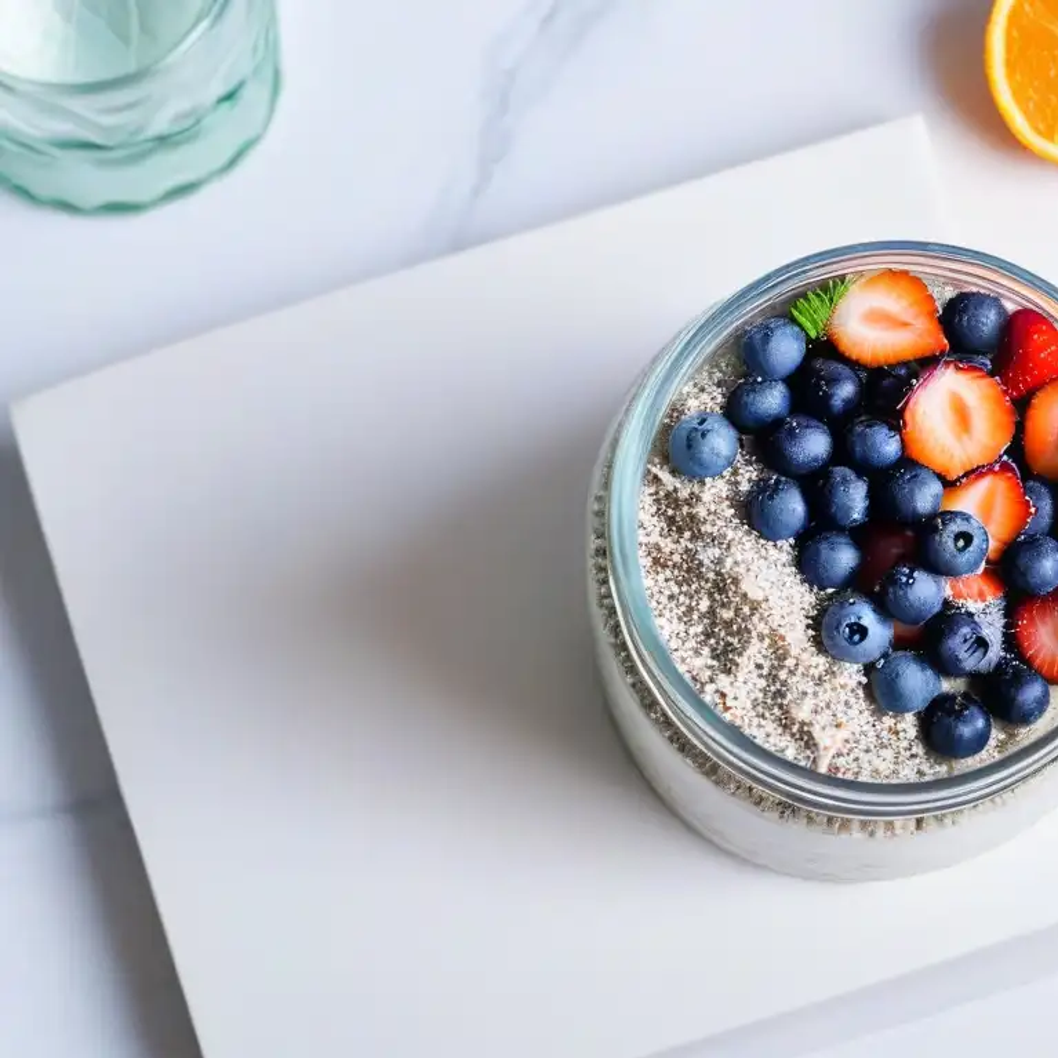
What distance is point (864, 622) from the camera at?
Around 50.1 cm
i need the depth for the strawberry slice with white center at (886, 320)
Around 52.5 cm
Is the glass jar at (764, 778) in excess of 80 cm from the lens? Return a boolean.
False
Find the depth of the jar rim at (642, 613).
Around 50.5 cm
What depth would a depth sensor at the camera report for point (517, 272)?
Around 63.5 cm
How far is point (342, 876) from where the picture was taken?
Around 60.9 cm
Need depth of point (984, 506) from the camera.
Around 51.6 cm
